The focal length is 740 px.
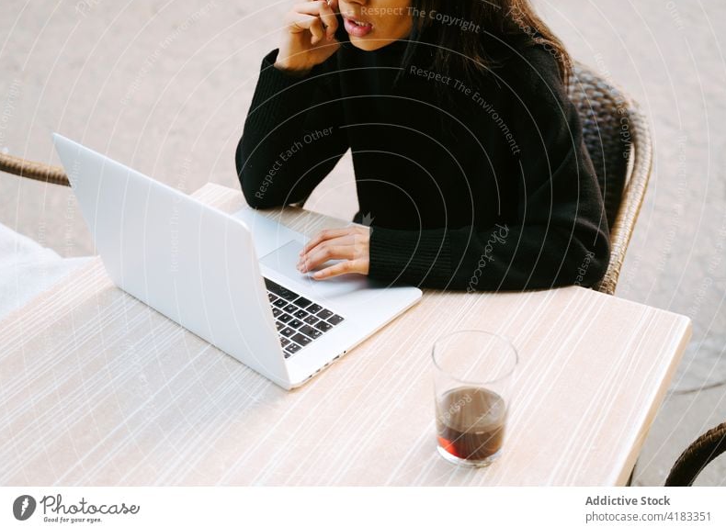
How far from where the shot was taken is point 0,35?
2.40 m

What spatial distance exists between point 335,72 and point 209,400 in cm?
53

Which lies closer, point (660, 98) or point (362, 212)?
point (362, 212)

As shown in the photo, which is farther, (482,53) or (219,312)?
(482,53)

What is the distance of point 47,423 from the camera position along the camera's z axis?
0.64m

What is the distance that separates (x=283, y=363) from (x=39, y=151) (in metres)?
1.56

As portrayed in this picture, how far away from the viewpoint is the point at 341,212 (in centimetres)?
182

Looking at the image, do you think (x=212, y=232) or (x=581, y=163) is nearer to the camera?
(x=212, y=232)

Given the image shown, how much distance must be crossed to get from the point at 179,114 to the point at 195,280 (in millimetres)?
1553

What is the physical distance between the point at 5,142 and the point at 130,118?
1.09ft

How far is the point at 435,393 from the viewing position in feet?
1.93

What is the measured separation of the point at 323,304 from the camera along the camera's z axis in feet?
2.47

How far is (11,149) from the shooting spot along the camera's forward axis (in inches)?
76.7

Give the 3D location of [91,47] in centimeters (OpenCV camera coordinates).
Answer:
(-86, -69, 233)

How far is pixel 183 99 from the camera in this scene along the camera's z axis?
6.95 ft

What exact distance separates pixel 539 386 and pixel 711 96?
1.69 m

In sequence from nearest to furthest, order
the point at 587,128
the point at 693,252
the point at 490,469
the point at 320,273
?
the point at 490,469, the point at 320,273, the point at 587,128, the point at 693,252

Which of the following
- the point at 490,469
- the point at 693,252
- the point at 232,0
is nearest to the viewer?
the point at 490,469

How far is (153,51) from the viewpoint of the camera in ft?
7.49

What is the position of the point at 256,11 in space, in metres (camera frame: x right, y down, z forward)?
(-0.34, -0.82, 2.39)

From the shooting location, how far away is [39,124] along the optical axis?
2.04m

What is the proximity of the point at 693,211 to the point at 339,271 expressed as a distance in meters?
1.28

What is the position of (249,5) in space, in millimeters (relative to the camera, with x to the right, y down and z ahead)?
(-376, -855, 2442)
